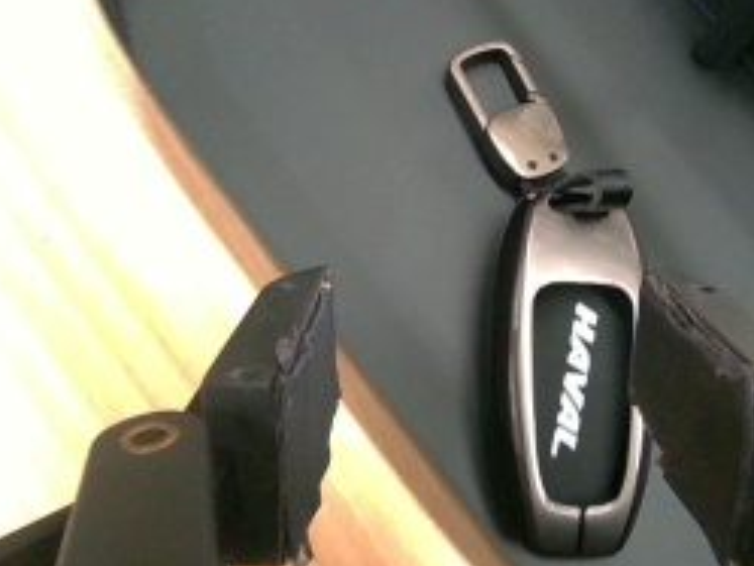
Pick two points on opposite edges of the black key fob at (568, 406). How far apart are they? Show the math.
Physical size: about 8.3 cm
Opposite edges: (562, 212), (574, 554)
Size in pixels = sqrt((574 - 562)^2 + (554 - 212)^2) = 342 px
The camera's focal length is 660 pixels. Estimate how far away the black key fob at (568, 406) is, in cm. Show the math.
Distance from the camera = focal length * physical size / size in pixels = 660 * 8.3 / 342 = 16.0 cm
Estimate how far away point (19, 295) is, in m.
0.16
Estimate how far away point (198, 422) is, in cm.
6.8
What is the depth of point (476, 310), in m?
0.17
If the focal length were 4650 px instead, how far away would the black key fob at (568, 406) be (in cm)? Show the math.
Distance from the camera = focal length * physical size / size in pixels = 4650 * 8.3 / 342 = 112.9 cm
